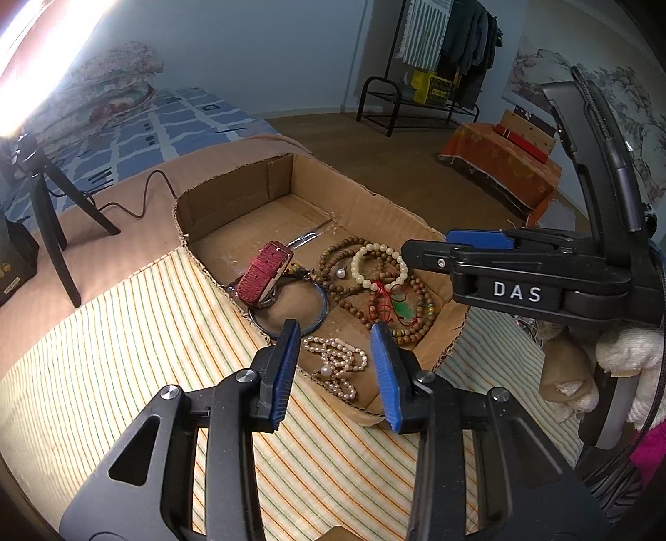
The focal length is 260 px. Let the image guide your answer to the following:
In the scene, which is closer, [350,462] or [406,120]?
[350,462]

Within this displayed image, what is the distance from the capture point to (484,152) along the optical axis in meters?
1.17

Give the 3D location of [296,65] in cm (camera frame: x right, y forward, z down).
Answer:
(-24.5, 132.7, -131.1)

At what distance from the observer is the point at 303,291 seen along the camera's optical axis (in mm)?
237

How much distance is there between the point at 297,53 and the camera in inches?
49.57

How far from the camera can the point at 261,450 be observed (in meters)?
0.14

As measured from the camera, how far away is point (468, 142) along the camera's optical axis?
121.0cm

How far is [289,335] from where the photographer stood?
0.360ft

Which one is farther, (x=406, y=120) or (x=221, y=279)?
(x=406, y=120)

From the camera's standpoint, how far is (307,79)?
4.788 ft

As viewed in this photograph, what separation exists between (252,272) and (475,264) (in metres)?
0.14

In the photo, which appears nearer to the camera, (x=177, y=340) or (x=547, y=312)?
(x=547, y=312)

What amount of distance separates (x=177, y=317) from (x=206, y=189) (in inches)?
5.17

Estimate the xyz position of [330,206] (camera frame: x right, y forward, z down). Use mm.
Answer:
(-4, 304, -68)

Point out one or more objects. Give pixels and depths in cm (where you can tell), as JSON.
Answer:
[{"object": "dark bangle", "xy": [324, 308]}, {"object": "red watch", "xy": [264, 278], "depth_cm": 17.9}, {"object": "single pearl", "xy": [340, 272], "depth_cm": 24.9}, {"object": "striped cloth", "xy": [124, 354], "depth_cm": 16.0}, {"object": "pearl strand", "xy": [339, 358]}, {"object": "pendant", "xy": [403, 309], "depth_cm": 23.3}]

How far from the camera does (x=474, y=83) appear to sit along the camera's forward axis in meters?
1.59

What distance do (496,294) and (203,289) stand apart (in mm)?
233

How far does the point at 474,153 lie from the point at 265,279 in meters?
1.49
